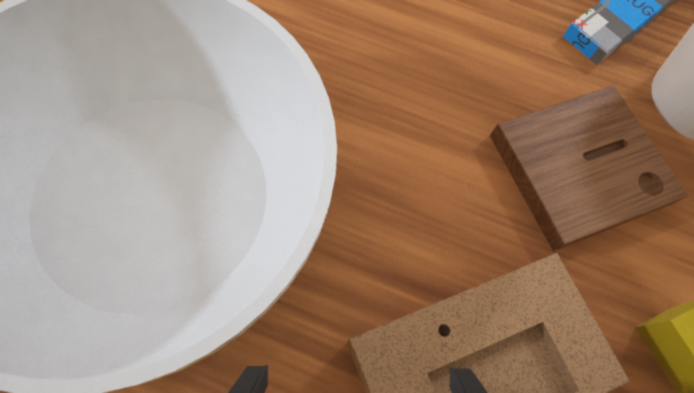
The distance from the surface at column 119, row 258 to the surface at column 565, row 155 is 22.0 cm.
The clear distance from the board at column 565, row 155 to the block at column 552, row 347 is 1.0 cm.
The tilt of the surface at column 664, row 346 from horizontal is 90 degrees.
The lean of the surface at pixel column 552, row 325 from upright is 90 degrees.
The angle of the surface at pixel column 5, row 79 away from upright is 27 degrees.
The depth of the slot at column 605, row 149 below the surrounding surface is 0.5 cm.
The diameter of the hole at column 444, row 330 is 0.5 cm.
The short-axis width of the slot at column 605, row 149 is 0.5 cm.
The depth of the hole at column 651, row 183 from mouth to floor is 0.4 cm.
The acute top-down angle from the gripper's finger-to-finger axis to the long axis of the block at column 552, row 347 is 23 degrees.
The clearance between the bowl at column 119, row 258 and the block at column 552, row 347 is 3.6 cm.
